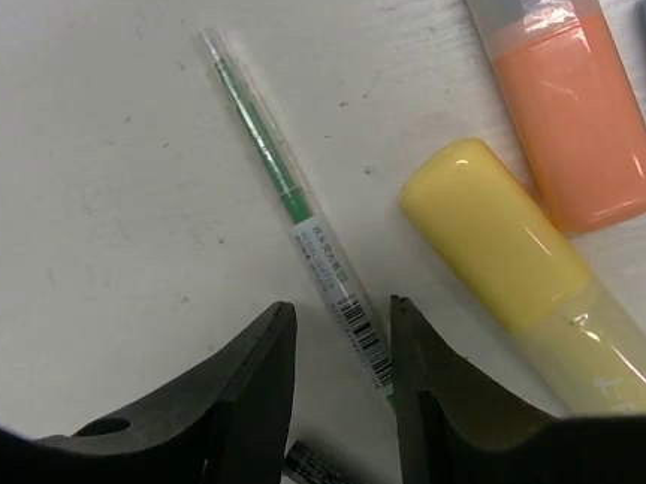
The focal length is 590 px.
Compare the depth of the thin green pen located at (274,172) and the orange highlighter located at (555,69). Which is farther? the thin green pen
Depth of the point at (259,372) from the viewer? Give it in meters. 0.099 m
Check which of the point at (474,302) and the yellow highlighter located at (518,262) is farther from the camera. the point at (474,302)
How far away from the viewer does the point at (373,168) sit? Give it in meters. 0.144 m
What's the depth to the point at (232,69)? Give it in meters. 0.150 m
